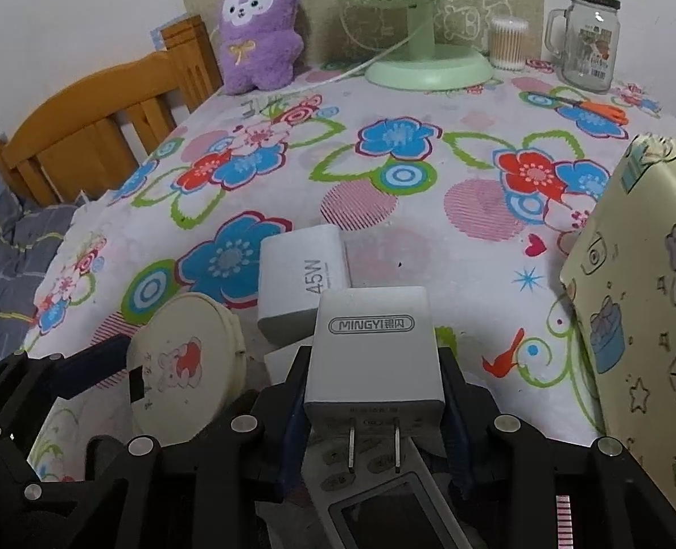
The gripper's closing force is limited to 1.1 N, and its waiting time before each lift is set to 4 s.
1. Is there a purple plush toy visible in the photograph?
Yes, there is.
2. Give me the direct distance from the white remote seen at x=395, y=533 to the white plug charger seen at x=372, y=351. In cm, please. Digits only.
6.7
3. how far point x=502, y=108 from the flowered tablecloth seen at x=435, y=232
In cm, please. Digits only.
20.7
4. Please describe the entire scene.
A black gripper holds a white power adapter with two metal prongs over a surface covered in a colourful floral cloth. Another white adapter, a round cream-coloured item and a grey-white device with a dark screen are nearby. Towards the back are a purple plush toy, a pale green base, a container of cotton swabs and a glass jar with a handle, with a wooden chair at the left.
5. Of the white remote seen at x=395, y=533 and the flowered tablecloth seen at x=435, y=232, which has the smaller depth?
white remote
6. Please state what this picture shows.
The picture shows a black gripper holding a white plug adapter above a table covered with a flower-patterned cloth and various small objects.
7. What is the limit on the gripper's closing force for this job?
1.1 N
